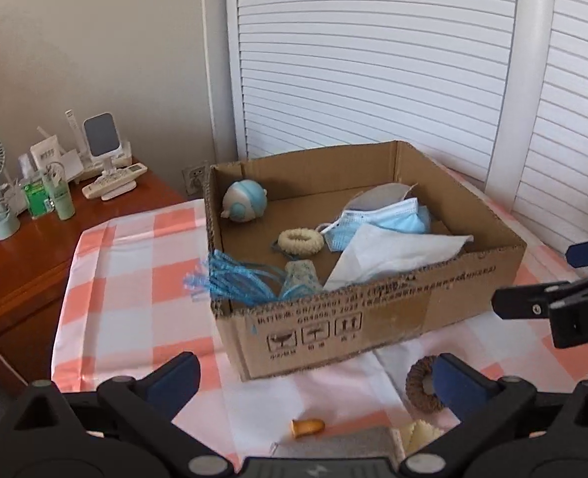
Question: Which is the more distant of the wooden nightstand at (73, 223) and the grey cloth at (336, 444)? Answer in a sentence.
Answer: For the wooden nightstand at (73, 223) versus the grey cloth at (336, 444), the deeper object is the wooden nightstand.

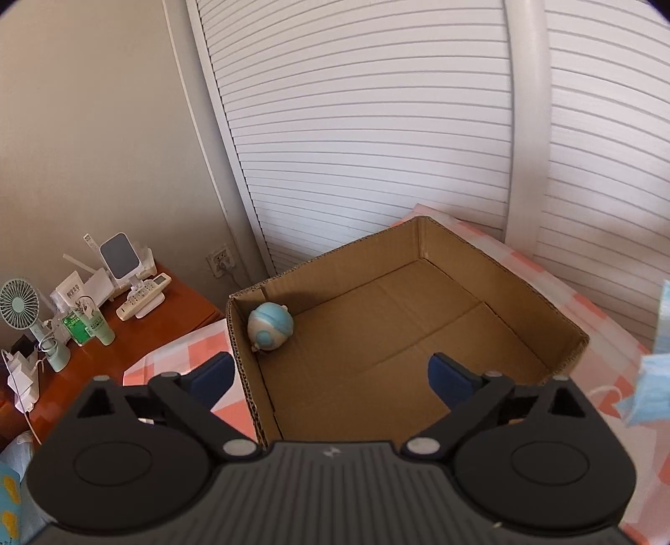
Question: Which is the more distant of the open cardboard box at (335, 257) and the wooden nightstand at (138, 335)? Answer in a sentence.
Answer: For the open cardboard box at (335, 257) versus the wooden nightstand at (138, 335), the deeper object is the wooden nightstand.

